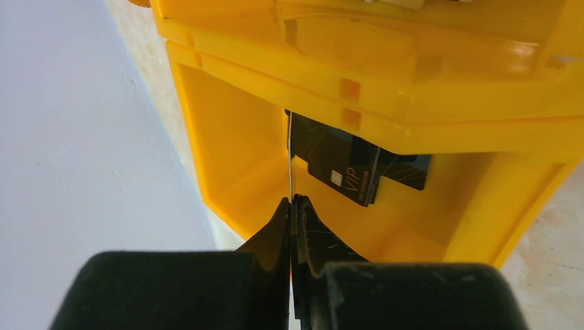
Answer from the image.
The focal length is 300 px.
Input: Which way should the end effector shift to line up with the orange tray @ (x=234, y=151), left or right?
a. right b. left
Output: b
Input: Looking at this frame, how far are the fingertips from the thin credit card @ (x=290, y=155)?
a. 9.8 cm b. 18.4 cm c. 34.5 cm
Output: a
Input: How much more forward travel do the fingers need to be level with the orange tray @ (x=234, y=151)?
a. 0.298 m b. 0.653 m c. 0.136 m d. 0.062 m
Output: d
